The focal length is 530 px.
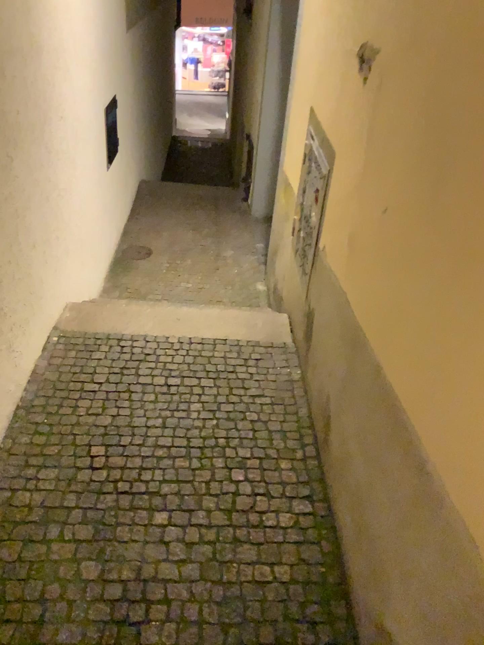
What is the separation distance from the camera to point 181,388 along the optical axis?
268cm

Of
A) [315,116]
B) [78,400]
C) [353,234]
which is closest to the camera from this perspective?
[353,234]

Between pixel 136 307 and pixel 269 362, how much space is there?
97cm

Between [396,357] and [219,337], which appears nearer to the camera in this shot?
[396,357]

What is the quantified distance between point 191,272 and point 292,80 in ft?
6.24

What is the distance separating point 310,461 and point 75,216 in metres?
2.15

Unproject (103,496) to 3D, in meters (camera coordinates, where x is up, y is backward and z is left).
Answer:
(-0.70, -2.06, 0.53)

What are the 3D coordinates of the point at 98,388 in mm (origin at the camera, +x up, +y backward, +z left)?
(-356, -2613, 701)

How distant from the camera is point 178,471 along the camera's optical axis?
2203mm

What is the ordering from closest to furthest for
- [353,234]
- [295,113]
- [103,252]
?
[353,234], [295,113], [103,252]

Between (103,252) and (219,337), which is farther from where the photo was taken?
(103,252)

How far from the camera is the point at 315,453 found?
7.60 ft

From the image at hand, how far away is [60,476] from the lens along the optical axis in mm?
2121

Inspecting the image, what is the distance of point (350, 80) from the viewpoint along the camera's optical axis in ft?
6.82

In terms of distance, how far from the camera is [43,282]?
2.70 meters

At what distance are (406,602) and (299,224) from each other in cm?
229

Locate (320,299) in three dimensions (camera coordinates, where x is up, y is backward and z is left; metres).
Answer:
(0.07, -2.48, -0.37)

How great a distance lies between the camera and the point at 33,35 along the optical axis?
2359 mm

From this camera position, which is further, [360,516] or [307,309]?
[307,309]

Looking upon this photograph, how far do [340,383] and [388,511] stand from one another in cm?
65

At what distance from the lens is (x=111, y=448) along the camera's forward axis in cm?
228

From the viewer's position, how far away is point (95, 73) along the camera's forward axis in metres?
3.87

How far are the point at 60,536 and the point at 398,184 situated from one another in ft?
5.37
